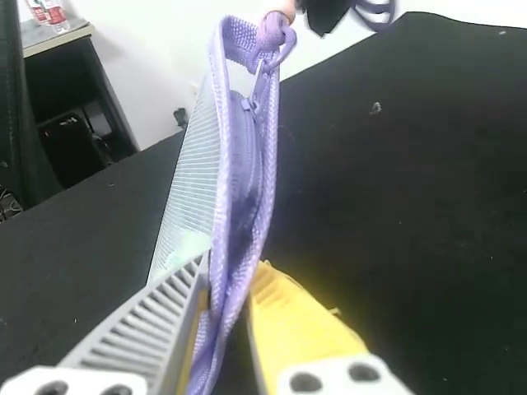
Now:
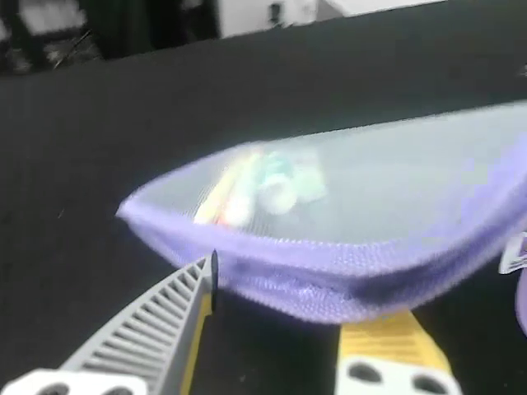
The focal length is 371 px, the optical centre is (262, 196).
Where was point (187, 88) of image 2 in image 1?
[111, 222]
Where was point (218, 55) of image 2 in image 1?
[136, 184]
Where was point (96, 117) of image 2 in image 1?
[27, 276]
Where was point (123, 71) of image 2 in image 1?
[48, 224]
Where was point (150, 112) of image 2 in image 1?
[79, 255]
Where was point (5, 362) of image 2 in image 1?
out of view
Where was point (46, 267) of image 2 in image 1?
out of view
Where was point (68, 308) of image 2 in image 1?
out of view
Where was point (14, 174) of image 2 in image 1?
out of view
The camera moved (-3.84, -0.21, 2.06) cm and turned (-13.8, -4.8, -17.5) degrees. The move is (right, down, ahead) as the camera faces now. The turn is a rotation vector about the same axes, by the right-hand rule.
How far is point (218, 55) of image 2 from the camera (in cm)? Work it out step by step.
Match in image 1: (136, 184)
Lens distortion: small
Without the rotation = (136, 184) rotated by (13.8, 4.8, 17.5) degrees = (188, 60)
Parallax in x = 188 - 218 = -30 px
Pixels from centre = 188 - 262 = -74 px
Depth = (focal length × move right - pixels from centre × move ahead) / parallax = (371 × (-3.84) - (-74) × 2.06) / (-30) = (-1424.64 - (-152.44)) / (-30) = -1272.2 / (-30) = 42.4 cm
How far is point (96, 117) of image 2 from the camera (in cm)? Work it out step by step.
Match in image 1: (27, 276)
Lens distortion: small
Without the rotation = (27, 276) rotated by (13.8, 4.8, 17.5) degrees = (69, 119)
Parallax in x = 69 - 96 = -27 px
Pixels from centre = 69 - 262 = -193 px
Depth = (focal length × move right - pixels from centre × move ahead) / parallax = (371 × (-3.84) - (-193) × 2.06) / (-27) = (-1424.64 - (-397.58)) / (-27) = -1027.06 / (-27) = 38.0 cm
